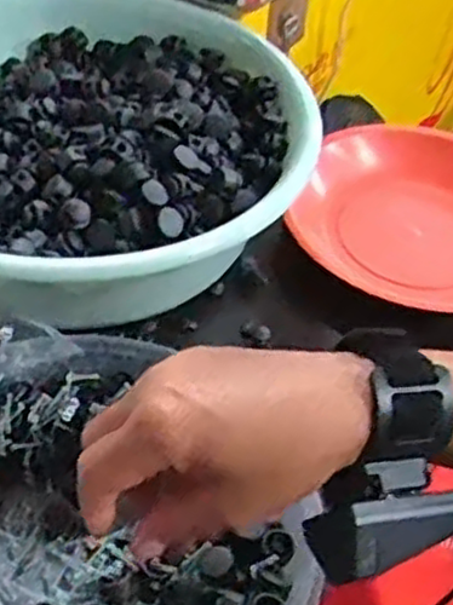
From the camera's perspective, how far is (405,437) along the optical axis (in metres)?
0.335

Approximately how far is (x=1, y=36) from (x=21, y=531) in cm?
37.1

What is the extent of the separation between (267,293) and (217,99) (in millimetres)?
131

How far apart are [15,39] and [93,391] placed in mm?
302

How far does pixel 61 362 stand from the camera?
505 millimetres

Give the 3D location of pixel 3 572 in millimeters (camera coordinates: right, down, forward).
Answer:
(-109, 132, 407)

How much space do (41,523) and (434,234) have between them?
36.3 centimetres

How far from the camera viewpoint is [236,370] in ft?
1.130

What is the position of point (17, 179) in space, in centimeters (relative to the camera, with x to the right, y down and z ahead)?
(-12.1, -7.1, 50.4)

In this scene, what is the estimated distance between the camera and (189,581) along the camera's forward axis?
403mm

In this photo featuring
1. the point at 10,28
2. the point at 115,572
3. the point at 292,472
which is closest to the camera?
the point at 292,472

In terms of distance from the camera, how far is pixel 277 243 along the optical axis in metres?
0.562

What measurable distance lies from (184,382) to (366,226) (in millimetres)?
322

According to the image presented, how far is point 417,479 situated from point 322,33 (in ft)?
1.864

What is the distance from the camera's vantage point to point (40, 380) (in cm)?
47.9

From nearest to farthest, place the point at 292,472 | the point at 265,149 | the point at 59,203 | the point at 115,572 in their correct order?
1. the point at 292,472
2. the point at 115,572
3. the point at 59,203
4. the point at 265,149

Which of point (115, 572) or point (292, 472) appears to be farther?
point (115, 572)

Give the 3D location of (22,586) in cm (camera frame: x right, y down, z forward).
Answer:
(-9.9, 13.7, 40.3)

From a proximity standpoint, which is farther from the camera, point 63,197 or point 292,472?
point 63,197

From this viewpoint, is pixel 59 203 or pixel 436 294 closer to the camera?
pixel 59 203

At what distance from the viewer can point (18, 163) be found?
519mm

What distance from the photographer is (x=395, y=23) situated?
1.114 meters

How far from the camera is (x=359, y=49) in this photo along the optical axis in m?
1.167
